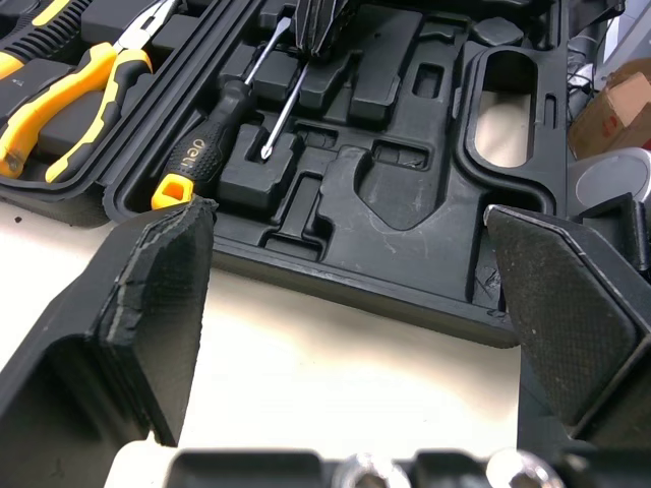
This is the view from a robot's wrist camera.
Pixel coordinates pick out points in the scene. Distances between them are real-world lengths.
A straight line from pixel (426,246) to pixel (323,52) would be 126mm long.
Going straight from pixel (451,241) to pixel (531,32) covers 166mm.
Pixel (426,246) sits 160mm from the camera.
